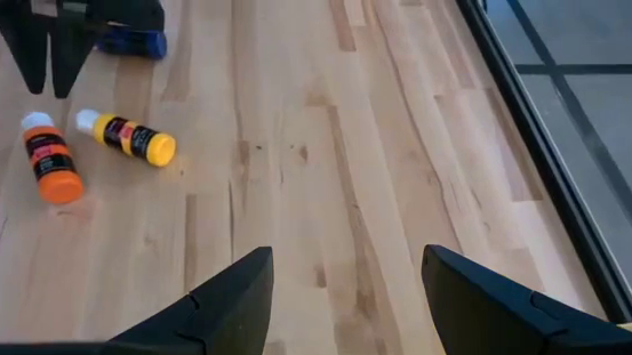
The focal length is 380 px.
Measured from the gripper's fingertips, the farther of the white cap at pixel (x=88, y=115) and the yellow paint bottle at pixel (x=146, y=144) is the white cap.
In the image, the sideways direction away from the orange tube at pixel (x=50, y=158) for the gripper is right.
